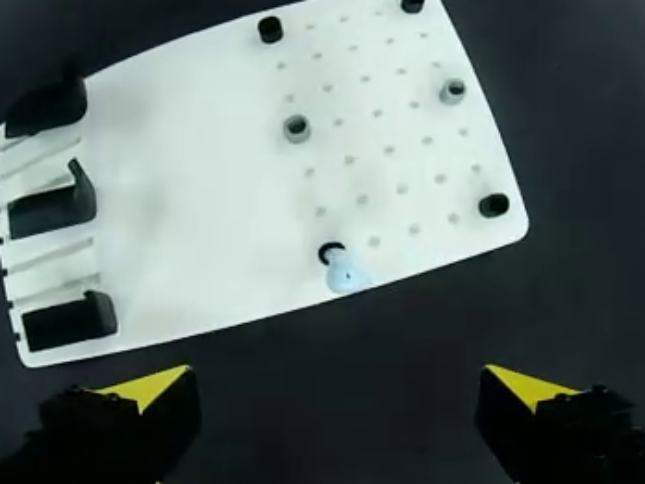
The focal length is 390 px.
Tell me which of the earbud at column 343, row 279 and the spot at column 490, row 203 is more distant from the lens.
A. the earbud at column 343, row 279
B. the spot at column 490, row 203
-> B
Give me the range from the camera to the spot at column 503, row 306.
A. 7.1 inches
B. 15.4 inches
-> A
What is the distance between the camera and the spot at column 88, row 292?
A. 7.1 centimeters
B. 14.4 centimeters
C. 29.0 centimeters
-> B
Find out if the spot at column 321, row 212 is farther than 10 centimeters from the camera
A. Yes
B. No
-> A
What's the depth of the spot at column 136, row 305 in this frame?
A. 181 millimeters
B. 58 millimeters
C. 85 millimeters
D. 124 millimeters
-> A
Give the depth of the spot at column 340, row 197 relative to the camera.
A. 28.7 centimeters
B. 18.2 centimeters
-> B
